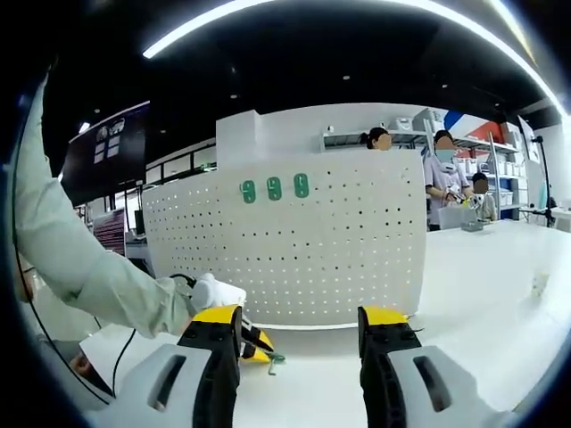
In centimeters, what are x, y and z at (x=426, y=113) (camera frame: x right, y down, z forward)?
(189.9, -154.6, 194.0)

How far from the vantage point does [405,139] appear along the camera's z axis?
227.4 centimetres

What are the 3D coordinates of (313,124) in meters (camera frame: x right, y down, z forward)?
(0.280, -1.479, 2.662)

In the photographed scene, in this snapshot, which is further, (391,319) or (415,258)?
(415,258)

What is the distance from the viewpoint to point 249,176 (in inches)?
13.93

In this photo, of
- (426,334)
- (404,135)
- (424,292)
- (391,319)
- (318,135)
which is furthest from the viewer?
(318,135)

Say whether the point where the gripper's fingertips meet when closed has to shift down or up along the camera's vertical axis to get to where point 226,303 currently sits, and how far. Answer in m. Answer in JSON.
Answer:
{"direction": "down", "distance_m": 0.060}

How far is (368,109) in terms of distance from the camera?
2.467 meters

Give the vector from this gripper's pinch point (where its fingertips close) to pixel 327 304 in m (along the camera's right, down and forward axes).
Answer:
(0.056, 0.123, 0.238)

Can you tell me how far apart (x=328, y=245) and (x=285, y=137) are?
9.083 ft

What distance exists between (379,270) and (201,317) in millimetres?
342

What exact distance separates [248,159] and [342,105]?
1.701 meters

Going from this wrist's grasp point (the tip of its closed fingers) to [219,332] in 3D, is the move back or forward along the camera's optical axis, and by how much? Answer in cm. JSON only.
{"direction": "back", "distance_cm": 6.0}

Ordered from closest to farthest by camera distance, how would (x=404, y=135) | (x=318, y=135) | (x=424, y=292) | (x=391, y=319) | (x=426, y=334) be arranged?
(x=391, y=319), (x=426, y=334), (x=424, y=292), (x=404, y=135), (x=318, y=135)

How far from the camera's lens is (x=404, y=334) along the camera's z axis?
62 millimetres

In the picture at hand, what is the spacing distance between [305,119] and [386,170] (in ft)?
9.141

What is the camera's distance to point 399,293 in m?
0.340

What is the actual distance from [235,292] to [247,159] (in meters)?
2.689

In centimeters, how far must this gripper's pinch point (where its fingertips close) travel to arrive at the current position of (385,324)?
6.2

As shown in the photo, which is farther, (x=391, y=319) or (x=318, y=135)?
(x=318, y=135)

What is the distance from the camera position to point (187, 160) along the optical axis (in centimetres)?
362.4

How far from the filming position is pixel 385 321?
7.8 cm

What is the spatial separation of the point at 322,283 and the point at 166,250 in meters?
0.408

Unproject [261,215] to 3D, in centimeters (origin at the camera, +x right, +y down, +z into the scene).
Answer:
(-6.5, -0.8, 36.0)

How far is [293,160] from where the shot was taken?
0.337 metres

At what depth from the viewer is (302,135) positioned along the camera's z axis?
2.715 m

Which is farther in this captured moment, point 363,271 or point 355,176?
point 363,271
